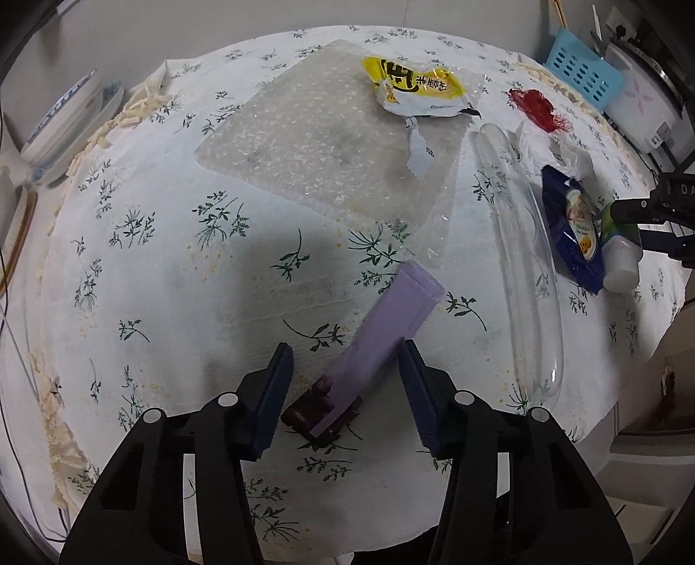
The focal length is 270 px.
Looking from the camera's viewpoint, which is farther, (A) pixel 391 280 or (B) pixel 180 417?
(A) pixel 391 280

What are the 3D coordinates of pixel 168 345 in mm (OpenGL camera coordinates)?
(-99, -33, -124)

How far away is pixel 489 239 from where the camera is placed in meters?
0.150

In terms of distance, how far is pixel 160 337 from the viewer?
12.4 centimetres

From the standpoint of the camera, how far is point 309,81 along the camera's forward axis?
199 mm

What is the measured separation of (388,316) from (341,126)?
14.4 centimetres

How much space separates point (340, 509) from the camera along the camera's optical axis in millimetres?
101

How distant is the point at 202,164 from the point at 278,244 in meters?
0.097

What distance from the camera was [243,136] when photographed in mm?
172

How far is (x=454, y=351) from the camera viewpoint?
0.422 ft

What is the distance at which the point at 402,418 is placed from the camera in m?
0.118

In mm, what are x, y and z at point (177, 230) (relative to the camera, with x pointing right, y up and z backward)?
(-108, 36, -146)

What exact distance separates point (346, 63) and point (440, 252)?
0.775 feet

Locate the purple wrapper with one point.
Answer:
(382, 343)

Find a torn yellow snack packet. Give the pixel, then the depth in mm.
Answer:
(417,89), 183 mm

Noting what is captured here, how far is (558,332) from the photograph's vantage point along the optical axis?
0.131 metres

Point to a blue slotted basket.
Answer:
[582,81]

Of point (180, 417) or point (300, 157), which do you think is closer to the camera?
point (180, 417)

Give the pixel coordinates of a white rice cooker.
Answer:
(643, 109)

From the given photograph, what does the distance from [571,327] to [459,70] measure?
0.310 m

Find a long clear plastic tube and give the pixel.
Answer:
(521,270)

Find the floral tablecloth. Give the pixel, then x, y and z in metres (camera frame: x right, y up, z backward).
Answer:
[143,270], at (-0.130, 0.010, -0.137)

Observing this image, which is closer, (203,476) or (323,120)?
(203,476)
